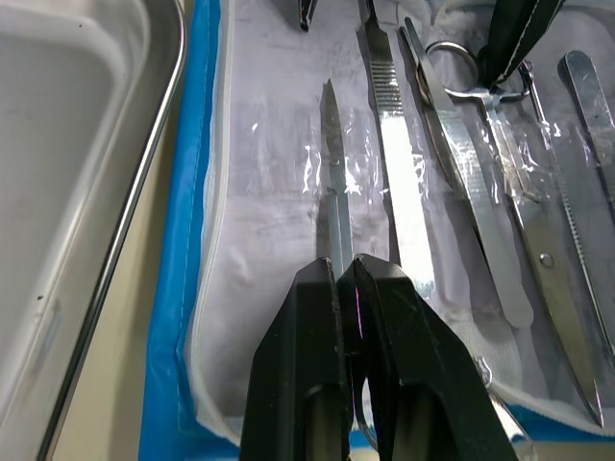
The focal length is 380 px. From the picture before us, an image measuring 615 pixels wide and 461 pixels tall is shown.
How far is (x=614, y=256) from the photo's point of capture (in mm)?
127

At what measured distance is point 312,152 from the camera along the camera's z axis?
0.129 m

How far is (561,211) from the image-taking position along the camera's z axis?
0.131 m

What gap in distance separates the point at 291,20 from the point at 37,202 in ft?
0.370

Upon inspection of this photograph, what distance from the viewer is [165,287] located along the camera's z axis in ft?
0.334

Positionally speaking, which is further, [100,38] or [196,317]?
[100,38]

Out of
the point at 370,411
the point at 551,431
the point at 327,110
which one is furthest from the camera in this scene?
the point at 327,110

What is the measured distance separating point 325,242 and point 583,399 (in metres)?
0.088

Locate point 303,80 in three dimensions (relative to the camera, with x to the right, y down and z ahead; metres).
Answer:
(-0.002, -0.056, 0.141)

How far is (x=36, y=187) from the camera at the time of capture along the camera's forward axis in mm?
120

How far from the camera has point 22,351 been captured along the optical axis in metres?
0.105

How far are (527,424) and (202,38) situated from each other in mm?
161

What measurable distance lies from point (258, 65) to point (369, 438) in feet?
0.412

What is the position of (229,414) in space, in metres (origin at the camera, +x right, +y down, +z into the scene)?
(-0.019, 0.045, 0.091)

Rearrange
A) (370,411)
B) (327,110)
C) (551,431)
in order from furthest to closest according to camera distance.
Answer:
(327,110) > (551,431) > (370,411)

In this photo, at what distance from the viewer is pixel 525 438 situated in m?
0.101

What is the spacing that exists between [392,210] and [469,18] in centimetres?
10.0

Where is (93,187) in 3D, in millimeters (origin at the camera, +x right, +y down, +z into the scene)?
(-70, -14, 122)

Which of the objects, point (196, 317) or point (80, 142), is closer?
point (196, 317)

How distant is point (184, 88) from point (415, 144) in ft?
0.268

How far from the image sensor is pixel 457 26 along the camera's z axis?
6.18 inches

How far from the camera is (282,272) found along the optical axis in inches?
4.48
